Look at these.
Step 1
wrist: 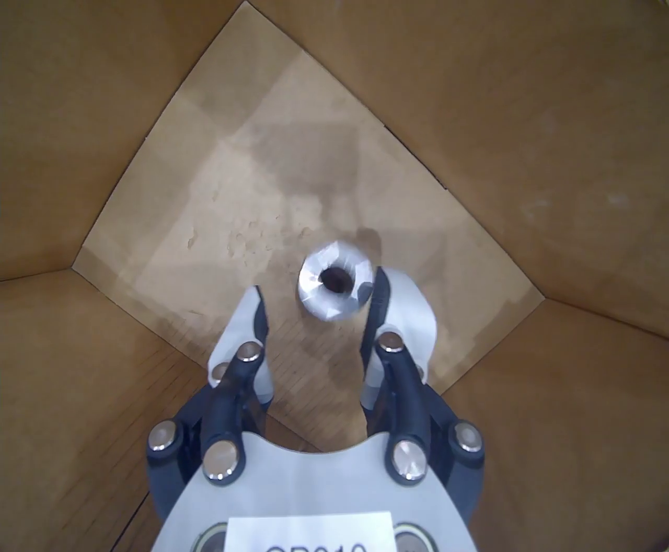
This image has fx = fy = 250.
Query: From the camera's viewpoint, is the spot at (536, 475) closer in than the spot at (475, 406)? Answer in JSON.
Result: {"result": true}
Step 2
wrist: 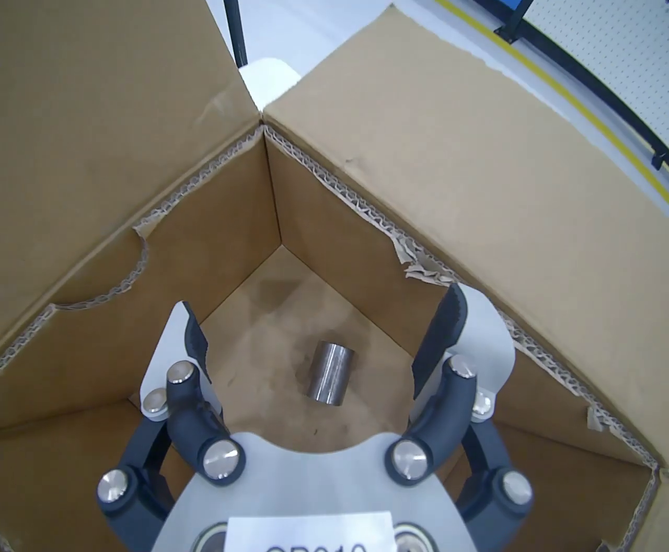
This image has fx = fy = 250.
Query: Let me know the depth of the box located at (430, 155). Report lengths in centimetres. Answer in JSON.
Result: {"result_cm": 13.6}
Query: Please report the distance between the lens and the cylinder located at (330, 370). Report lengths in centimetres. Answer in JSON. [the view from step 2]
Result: {"result_cm": 22.3}
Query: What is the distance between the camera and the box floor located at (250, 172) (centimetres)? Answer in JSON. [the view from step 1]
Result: {"result_cm": 16.6}
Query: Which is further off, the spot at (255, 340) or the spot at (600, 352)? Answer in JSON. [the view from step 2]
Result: {"result": "spot at (255, 340)"}
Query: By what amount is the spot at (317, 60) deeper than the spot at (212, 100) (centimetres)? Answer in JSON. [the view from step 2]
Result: {"result_cm": 107.1}
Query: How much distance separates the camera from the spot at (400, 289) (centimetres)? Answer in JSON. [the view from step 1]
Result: {"result_cm": 10.0}
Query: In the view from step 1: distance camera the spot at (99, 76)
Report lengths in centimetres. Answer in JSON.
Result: {"result_cm": 10.4}
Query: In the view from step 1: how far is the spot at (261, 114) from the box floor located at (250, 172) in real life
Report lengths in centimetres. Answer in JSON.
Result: {"result_cm": 3.7}
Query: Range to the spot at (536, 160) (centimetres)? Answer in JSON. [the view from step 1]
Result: {"result_cm": 9.3}
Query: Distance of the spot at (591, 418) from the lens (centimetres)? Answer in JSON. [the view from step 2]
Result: {"result_cm": 12.5}
